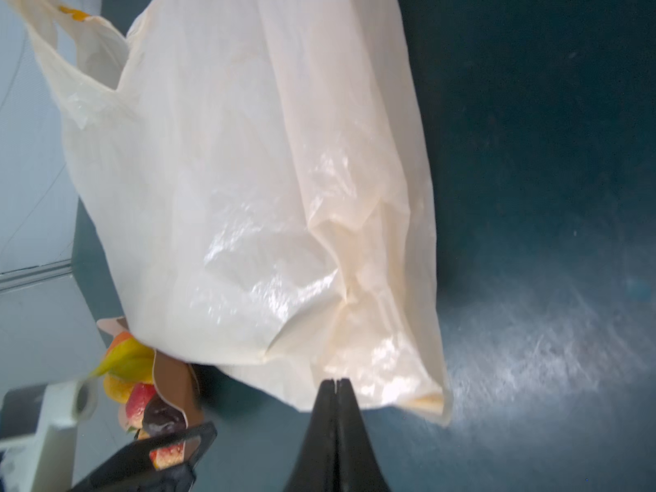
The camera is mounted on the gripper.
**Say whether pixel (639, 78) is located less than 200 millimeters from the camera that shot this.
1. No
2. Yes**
2.

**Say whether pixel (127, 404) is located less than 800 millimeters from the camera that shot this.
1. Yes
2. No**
1.

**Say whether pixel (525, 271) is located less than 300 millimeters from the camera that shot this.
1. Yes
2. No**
1.

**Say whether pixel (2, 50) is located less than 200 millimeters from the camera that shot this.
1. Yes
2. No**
2.

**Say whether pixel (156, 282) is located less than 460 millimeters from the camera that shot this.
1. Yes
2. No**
1.

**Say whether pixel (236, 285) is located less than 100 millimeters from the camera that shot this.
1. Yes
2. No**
2.

